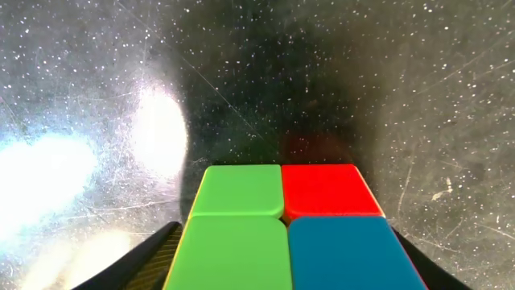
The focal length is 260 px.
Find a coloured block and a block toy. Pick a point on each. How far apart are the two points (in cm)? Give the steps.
Coloured block: at (349, 256), depth ≈ 5.7 cm
Block toy: at (330, 248), depth ≈ 5.8 cm
Offset in the image plane ≈ 0.4 cm
Depth offset = 5.8 - 5.7 = 0.1 cm
Distance = √(offset in the image plane² + depth offset²) = √(0.4² + 0.1²) = 0.4 cm
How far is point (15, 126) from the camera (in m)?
0.09
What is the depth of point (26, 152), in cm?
9.2
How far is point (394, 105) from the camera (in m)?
0.08
